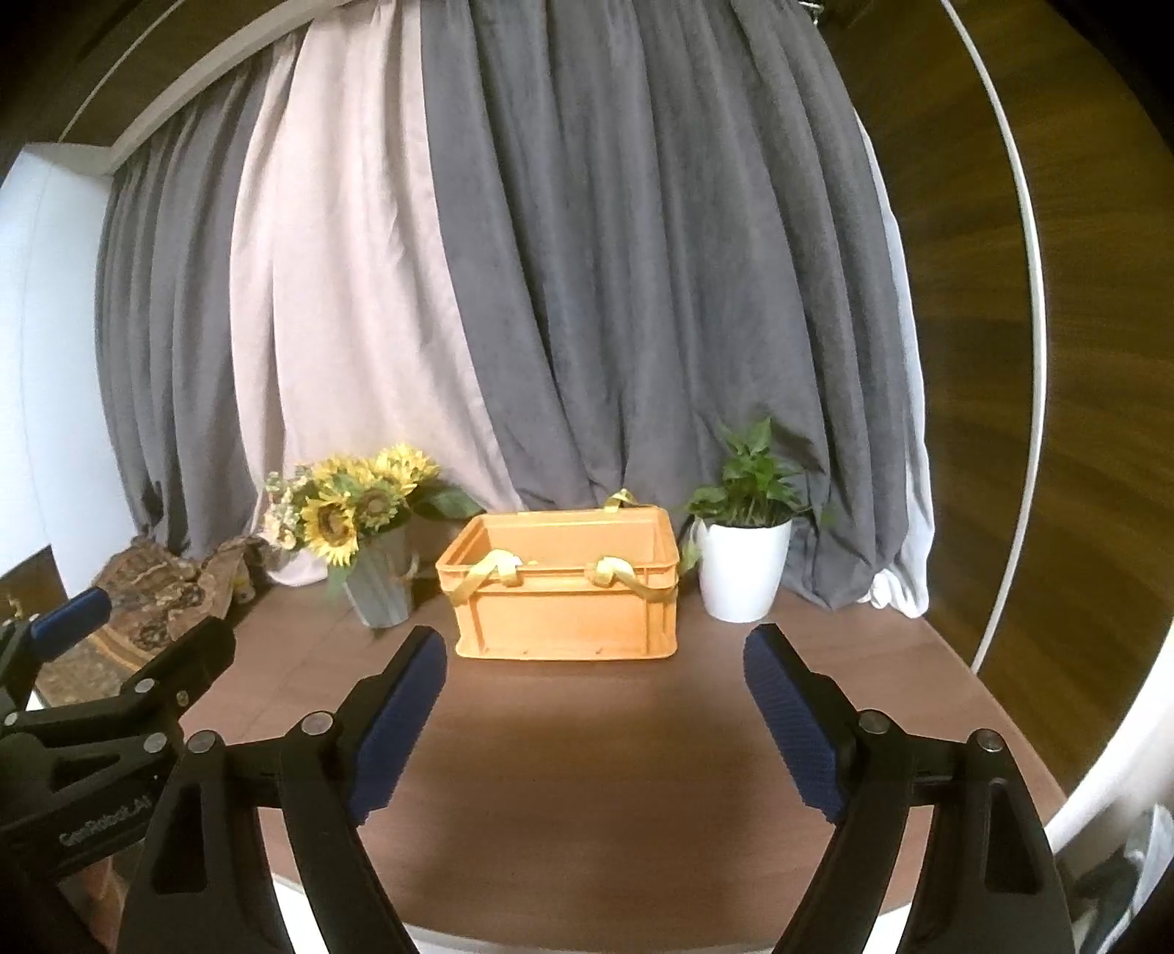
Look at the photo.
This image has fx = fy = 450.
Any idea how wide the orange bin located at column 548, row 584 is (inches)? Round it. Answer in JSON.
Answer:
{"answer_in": 11}
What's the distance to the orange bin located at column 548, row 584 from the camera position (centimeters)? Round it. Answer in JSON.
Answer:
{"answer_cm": 51}
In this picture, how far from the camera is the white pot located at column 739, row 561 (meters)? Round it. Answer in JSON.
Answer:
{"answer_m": 0.57}
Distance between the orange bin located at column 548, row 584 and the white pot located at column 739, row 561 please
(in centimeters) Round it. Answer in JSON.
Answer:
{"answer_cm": 25}
